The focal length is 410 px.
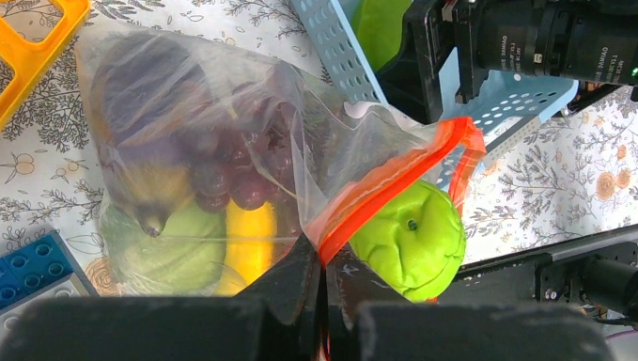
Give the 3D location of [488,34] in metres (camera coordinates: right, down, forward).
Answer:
(0.115, -0.099, 0.269)

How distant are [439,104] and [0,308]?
34.4cm

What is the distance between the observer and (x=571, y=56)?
24.6cm

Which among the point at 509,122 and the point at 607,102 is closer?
the point at 509,122

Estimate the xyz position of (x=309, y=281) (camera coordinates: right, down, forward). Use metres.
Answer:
(-0.002, 0.022, 0.090)

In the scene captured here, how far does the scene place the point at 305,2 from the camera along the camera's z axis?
1.084ft

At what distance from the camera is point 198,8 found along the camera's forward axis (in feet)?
1.09

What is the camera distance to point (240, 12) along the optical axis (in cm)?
34.4

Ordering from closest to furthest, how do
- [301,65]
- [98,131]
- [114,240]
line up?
1. [98,131]
2. [114,240]
3. [301,65]

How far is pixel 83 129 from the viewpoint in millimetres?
309

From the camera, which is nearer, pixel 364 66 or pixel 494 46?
pixel 494 46

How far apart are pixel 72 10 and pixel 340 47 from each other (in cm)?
19.6

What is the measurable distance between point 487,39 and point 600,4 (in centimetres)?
7.0

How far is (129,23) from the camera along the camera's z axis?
314 mm

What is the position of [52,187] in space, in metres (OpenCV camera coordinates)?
(-0.199, 0.005, 0.305)

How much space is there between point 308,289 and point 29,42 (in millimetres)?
291

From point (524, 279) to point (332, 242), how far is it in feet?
1.56

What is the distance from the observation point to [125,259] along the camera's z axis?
314 millimetres

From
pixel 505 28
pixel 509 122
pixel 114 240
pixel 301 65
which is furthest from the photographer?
pixel 509 122

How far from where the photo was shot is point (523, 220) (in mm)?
493

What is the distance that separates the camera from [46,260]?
0.29 m

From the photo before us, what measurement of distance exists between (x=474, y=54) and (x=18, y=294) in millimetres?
360

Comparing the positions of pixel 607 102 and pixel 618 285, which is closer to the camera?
pixel 618 285
